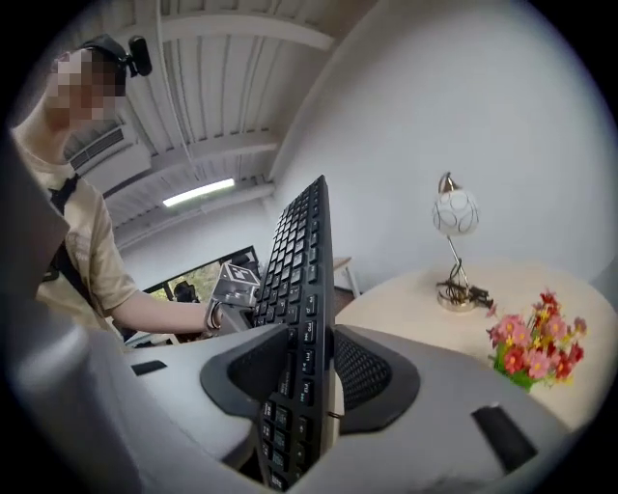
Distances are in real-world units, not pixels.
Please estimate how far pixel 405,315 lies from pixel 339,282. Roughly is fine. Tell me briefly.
It's about 2.0 meters.
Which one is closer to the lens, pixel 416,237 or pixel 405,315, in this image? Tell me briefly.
The closer one is pixel 405,315.
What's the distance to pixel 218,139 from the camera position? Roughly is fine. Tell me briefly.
I'd say 1.6 meters.
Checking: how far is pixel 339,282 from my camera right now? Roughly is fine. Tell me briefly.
I'd say 2.4 meters.
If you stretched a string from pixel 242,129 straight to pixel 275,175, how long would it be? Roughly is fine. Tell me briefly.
It's about 1.2 meters.
